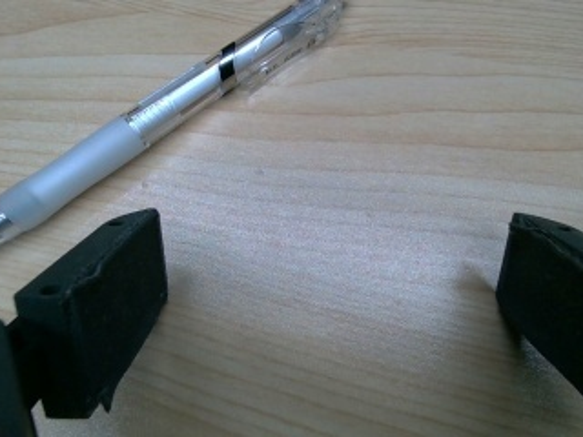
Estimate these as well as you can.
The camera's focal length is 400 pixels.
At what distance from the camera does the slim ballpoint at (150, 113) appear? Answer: 114 millimeters.
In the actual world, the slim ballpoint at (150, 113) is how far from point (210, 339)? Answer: 66 millimeters.
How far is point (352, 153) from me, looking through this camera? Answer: 119 millimeters.
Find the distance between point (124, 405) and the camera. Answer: 89 millimeters.
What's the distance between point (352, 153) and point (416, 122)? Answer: 24 millimeters.
